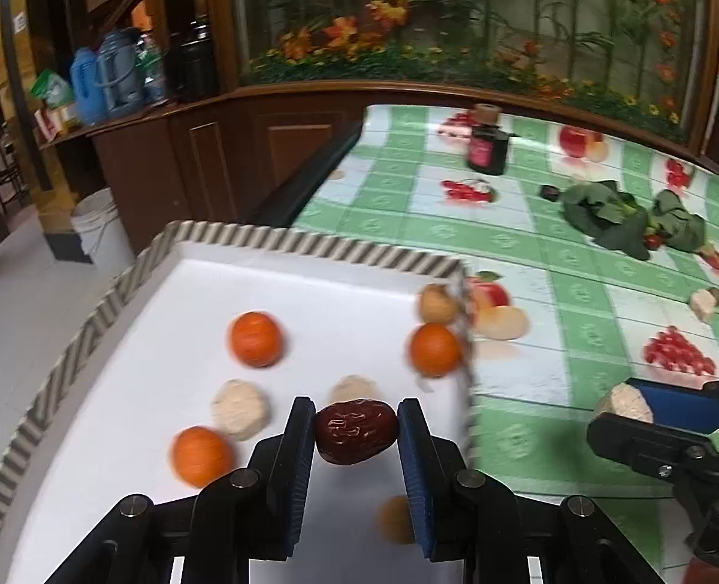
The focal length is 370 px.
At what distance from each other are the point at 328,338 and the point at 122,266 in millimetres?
1731

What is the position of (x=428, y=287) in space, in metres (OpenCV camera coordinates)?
(0.045, -0.003, 0.239)

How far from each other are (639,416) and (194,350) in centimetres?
24.4

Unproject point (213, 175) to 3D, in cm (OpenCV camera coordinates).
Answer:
(-56.5, -46.1, 131.2)

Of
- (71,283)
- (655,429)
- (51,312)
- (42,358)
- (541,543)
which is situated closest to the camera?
(541,543)

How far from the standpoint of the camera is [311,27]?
3.372 ft

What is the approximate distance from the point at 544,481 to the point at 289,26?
1413 millimetres

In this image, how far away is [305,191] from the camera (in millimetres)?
388

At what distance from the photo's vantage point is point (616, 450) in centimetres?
10.8

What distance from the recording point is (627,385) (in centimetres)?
12.7

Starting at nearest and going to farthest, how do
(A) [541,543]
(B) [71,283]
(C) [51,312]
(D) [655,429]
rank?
(A) [541,543], (D) [655,429], (C) [51,312], (B) [71,283]

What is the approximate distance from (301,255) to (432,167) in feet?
0.93

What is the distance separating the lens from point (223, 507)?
6.4cm

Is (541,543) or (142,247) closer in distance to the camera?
(541,543)

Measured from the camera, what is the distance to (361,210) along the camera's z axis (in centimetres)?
37.2

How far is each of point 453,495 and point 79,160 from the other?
203.9cm

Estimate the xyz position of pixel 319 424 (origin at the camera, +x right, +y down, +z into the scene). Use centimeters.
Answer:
(-1.2, 4.1, 10.9)

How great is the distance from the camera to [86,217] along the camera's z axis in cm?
135.4

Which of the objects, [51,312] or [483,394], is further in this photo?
[51,312]

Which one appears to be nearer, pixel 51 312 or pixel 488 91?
pixel 488 91

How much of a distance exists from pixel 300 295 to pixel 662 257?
0.41 meters

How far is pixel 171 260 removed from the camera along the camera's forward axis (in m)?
0.27

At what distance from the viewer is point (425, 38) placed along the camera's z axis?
40.74 inches
